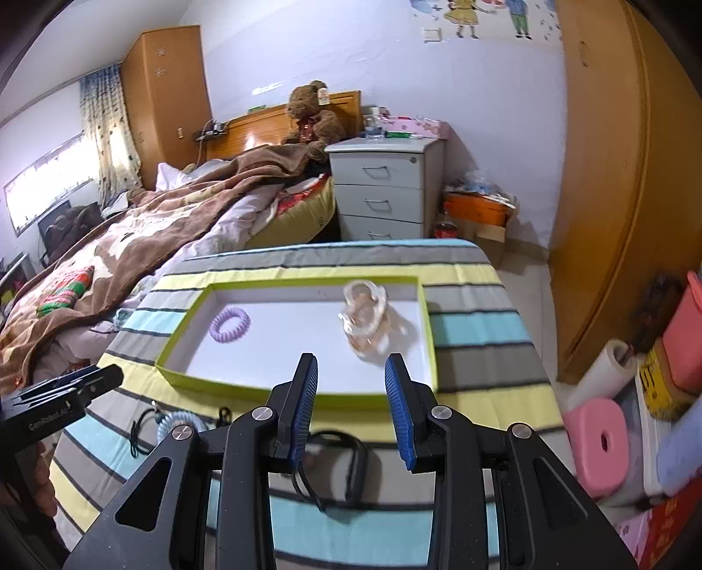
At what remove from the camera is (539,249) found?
3.909 ft

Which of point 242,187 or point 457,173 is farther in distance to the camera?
point 457,173

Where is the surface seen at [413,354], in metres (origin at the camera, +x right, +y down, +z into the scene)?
(0.064, 0.059, 0.257)

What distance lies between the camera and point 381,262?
0.394 metres

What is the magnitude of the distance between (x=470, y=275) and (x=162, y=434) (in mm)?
411

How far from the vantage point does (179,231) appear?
81.5 cm

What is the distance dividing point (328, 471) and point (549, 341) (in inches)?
39.17

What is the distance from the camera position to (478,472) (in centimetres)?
5.0

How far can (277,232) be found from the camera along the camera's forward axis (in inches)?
36.90

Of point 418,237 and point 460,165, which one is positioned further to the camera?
point 460,165

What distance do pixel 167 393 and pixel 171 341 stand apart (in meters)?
0.061

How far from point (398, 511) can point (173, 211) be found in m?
1.421

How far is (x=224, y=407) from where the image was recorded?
0.222 meters

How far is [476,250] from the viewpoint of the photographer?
398mm

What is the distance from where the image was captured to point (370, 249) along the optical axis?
1.392 ft

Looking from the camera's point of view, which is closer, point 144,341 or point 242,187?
point 144,341

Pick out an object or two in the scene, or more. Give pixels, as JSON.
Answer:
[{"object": "dark band", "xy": [356, 465]}]

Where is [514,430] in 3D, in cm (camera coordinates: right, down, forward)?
(5.0, 4.1, 6.2)
